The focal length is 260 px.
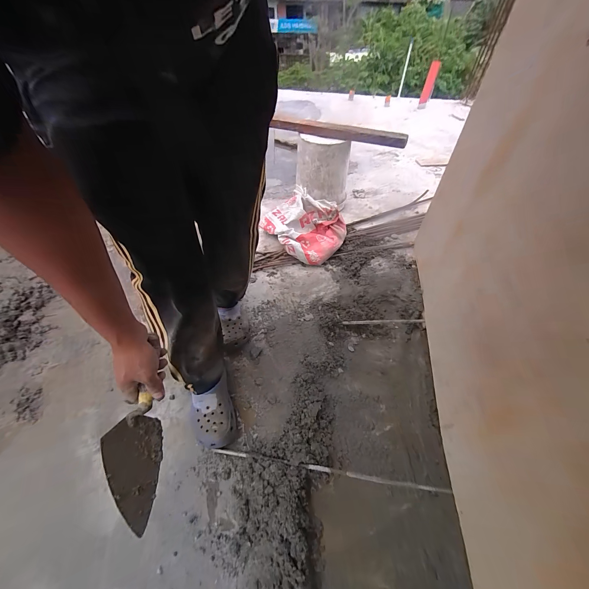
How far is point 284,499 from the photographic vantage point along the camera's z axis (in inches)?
23.39

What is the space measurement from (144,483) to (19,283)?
0.992 metres

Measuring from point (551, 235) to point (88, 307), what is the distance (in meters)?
0.741

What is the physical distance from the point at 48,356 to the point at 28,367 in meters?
0.054

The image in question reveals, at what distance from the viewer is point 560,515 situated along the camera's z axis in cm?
35.5

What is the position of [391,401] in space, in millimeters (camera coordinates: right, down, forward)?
(304, 336, 811)

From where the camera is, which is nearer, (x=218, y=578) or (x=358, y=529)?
(x=218, y=578)

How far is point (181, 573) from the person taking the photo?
55.4cm

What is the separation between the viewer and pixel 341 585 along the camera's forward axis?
1.798 ft

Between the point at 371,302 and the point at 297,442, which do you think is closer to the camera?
the point at 297,442

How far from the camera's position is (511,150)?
0.558m

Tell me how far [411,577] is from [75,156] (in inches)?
39.66

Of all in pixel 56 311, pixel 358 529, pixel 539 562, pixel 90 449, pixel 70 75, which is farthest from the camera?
pixel 56 311

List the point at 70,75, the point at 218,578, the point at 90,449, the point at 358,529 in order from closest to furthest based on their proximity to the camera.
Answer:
the point at 70,75 < the point at 218,578 < the point at 358,529 < the point at 90,449

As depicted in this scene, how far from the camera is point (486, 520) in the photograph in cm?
46.2

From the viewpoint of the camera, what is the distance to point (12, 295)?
93.3 centimetres

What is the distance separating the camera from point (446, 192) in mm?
832

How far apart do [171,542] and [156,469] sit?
275mm

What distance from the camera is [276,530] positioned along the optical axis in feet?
1.839

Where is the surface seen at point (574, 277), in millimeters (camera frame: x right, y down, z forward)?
(422, -25, 389)

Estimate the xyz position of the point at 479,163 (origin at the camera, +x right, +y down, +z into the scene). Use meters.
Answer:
(0.478, -0.339, 0.668)

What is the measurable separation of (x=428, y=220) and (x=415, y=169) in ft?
3.403

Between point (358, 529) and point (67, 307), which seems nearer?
point (358, 529)
